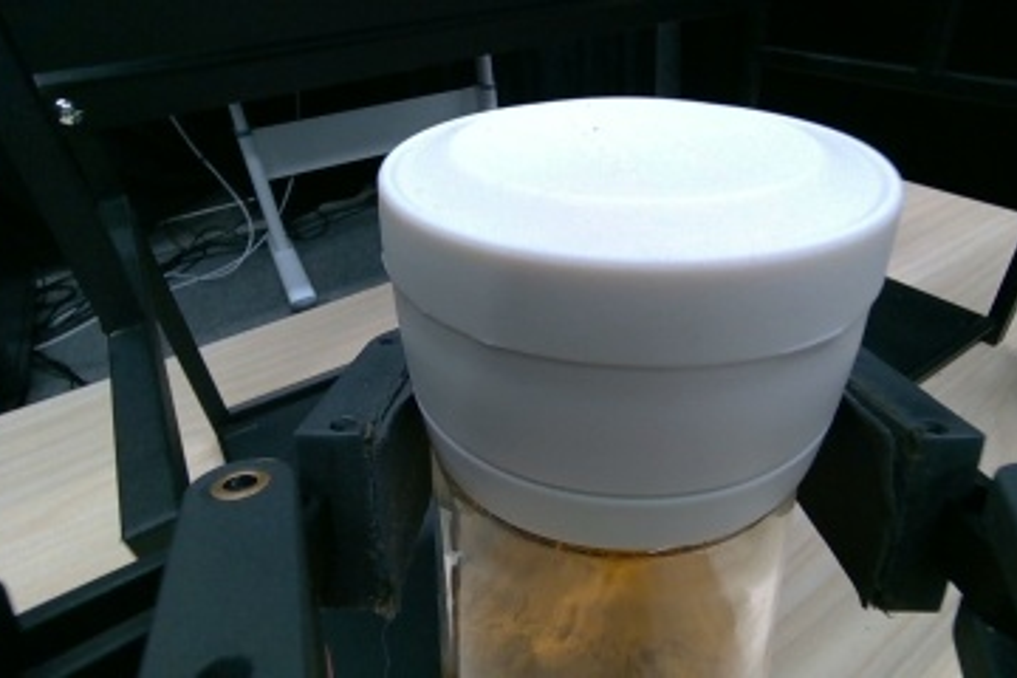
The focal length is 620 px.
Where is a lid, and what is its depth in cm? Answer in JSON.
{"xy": [653, 218], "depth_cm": 5.2}
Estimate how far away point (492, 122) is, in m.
0.074
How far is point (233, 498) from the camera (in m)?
0.063
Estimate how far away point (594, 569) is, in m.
0.067
